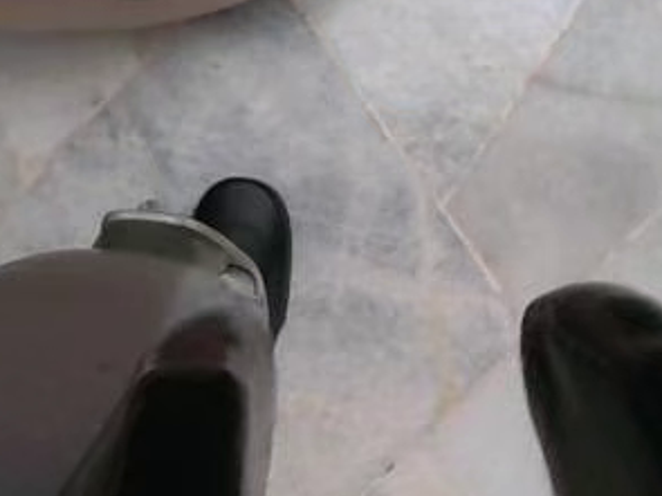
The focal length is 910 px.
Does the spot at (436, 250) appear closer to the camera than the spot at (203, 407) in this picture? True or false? False
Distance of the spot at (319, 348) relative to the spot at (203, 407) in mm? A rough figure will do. 533 mm
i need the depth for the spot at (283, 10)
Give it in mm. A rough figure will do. 600 mm
